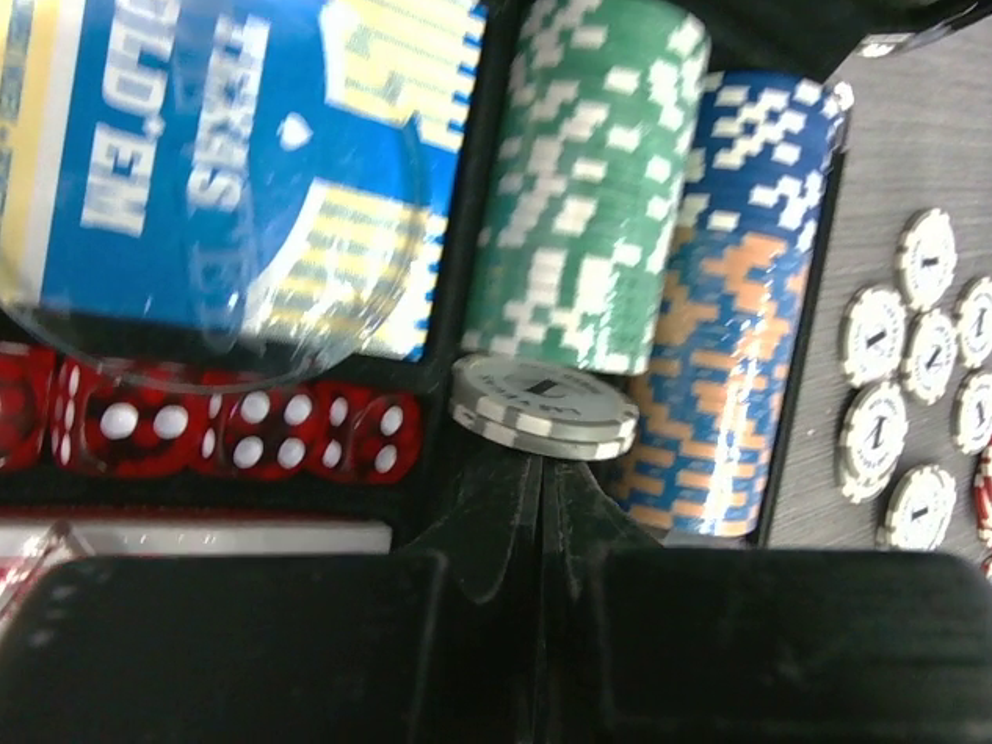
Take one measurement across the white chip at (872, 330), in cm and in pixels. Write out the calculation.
Real span ≈ 3.5 cm
Edges: (867, 382), (877, 287)
Span in pixels = √((877 - 867)² + (382 - 287)²) = 96 px
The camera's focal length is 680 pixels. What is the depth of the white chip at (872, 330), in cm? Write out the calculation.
Distance = focal length × real span / span in pixels = 680 × 3.5 / 96 = 24.8 cm
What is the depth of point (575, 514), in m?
0.096
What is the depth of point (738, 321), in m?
0.146
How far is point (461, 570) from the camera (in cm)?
7.5
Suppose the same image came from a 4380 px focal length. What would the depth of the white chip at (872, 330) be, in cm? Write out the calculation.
Distance = focal length × real span / span in pixels = 4380 × 3.5 / 96 = 159.7 cm
